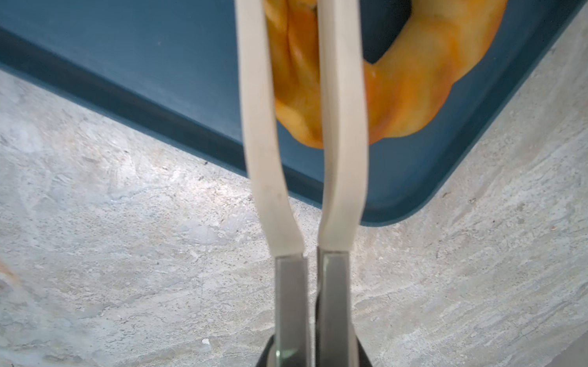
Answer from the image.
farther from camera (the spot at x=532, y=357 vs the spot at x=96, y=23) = The spot at x=532, y=357.
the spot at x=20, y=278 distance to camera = 6.3 inches.
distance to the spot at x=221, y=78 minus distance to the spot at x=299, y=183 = -0.8 inches.
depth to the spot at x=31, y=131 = 5.0 inches.
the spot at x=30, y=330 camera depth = 7.0 inches.
